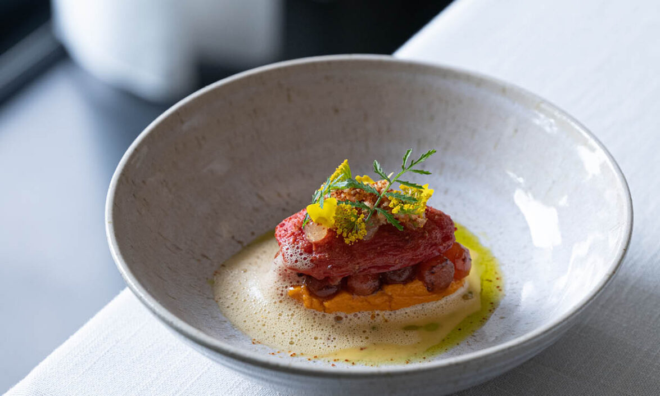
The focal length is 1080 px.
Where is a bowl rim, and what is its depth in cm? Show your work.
Position in the image: (366, 371)
Opposite edges: (113, 248), (632, 220)
Size in pixels = sqrt((632 - 113)^2 + (248 - 220)^2) = 520 px
Real size ≈ 18.9 cm
Distance = focal length * real size / size in pixels = 1080 * 18.9 / 520 = 39.3 cm
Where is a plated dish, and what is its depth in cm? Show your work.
Position in the image: (362, 274)
Opposite edges: (213, 289), (495, 260)
Size in pixels = sqrt((495 - 213)^2 + (289 - 260)^2) = 283 px
Real size ≈ 12.0 cm
Distance = focal length * real size / size in pixels = 1080 * 12.0 / 283 = 45.8 cm
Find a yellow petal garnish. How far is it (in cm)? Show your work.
Position in the image: (412, 205)
Opposite edges: (392, 209), (432, 191)
Size in pixels = sqrt((432 - 392)^2 + (209 - 191)^2) = 44 px
Real size ≈ 1.9 cm
Distance = focal length * real size / size in pixels = 1080 * 1.9 / 44 = 46.6 cm
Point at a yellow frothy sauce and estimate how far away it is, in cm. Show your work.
Position in the image: (353, 331)
Opposite edges: (218, 304), (489, 315)
Size in pixels = sqrt((489 - 218)^2 + (315 - 304)^2) = 271 px
Real size ≈ 11.5 cm
Distance = focal length * real size / size in pixels = 1080 * 11.5 / 271 = 45.8 cm
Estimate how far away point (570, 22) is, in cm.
62.9
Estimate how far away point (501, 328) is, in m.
0.446
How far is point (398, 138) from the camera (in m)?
0.540
